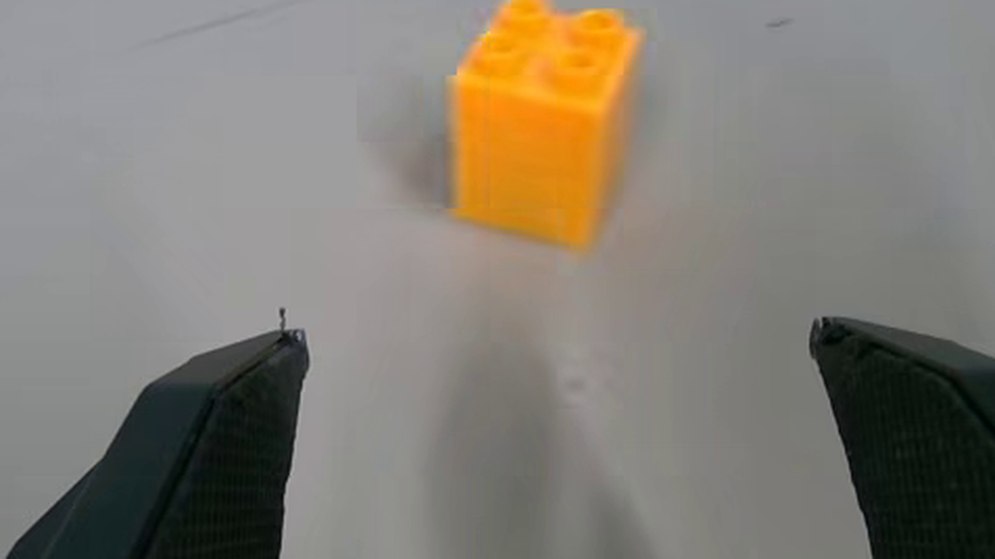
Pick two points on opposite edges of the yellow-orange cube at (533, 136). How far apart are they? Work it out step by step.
Physical span ≈ 5.0 cm
Opposite edges: (516, 232), (556, 9)
Apparent span = √((556 - 516)² + (232 - 9)²) = 227 px
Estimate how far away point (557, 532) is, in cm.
14.6
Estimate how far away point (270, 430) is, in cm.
8.6
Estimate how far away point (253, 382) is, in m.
0.082
